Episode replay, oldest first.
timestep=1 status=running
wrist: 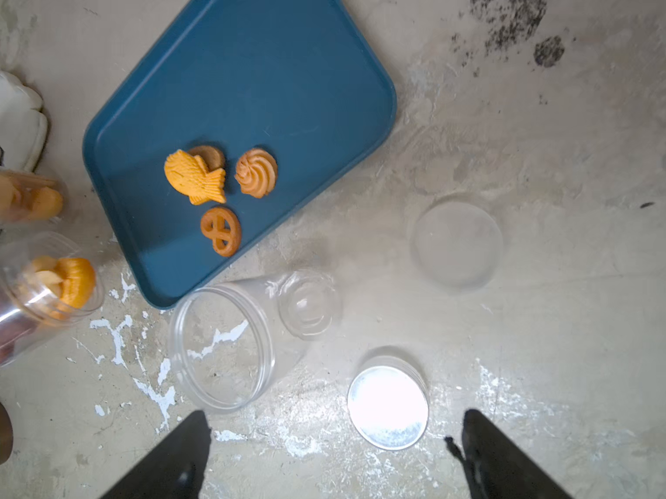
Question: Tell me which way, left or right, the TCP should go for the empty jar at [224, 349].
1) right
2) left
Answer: 2) left

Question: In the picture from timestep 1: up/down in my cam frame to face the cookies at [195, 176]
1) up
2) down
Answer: 1) up

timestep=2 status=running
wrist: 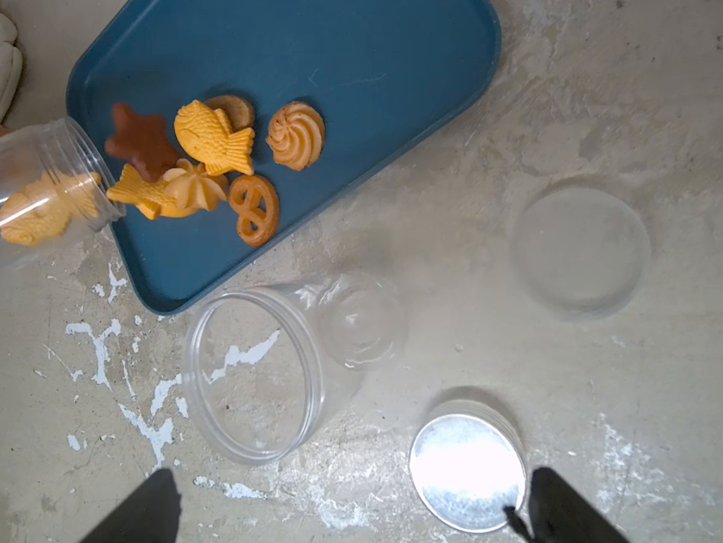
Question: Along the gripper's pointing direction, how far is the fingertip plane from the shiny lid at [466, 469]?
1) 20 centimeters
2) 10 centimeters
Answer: 2) 10 centimeters

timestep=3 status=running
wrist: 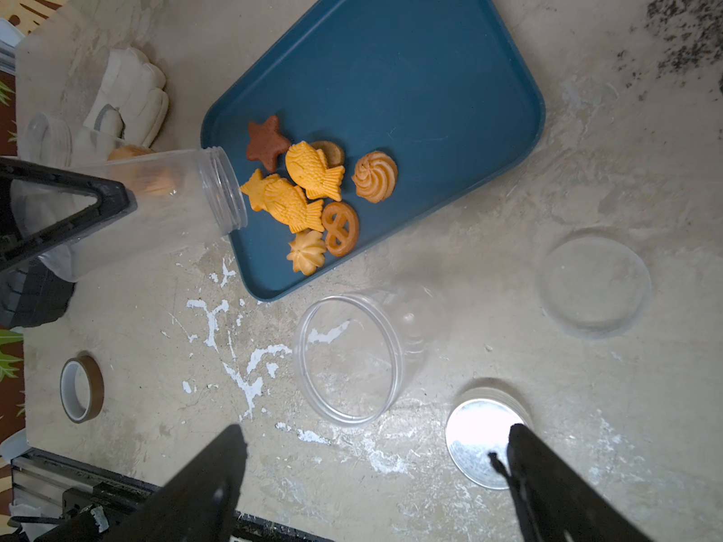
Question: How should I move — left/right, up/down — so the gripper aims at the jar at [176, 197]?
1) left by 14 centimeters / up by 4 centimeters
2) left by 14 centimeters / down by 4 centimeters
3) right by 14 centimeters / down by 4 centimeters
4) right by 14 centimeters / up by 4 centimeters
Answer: 1) left by 14 centimeters / up by 4 centimeters

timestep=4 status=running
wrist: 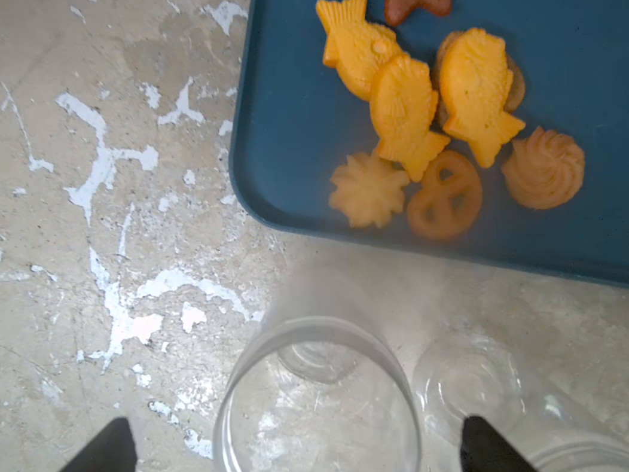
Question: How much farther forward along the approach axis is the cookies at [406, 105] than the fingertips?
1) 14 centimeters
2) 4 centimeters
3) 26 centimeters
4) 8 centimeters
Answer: 1) 14 centimeters

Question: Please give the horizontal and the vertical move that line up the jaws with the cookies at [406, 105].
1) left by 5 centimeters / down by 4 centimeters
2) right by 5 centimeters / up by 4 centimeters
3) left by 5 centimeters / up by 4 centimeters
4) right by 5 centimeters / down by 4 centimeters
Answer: 2) right by 5 centimeters / up by 4 centimeters

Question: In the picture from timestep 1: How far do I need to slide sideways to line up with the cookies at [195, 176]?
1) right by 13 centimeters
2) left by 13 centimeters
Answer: 2) left by 13 centimeters

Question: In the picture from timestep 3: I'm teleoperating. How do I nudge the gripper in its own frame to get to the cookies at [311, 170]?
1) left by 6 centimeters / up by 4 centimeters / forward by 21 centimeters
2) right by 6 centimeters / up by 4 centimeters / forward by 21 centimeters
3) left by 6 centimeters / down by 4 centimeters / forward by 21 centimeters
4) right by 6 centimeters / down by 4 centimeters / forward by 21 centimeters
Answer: 1) left by 6 centimeters / up by 4 centimeters / forward by 21 centimeters

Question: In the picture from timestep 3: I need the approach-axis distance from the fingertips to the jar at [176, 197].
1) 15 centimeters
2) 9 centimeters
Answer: 1) 15 centimeters

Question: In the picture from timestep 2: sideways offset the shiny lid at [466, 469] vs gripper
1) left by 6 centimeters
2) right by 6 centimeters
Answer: 2) right by 6 centimeters

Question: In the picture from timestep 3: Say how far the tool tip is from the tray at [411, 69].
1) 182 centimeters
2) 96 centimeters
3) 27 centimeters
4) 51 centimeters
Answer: 3) 27 centimeters

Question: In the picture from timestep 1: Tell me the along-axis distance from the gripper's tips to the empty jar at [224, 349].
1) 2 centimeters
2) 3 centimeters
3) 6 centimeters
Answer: 3) 6 centimeters

